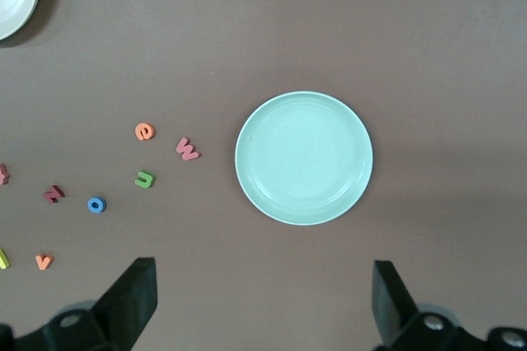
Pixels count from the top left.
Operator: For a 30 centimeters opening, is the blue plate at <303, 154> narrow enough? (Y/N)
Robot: Y.
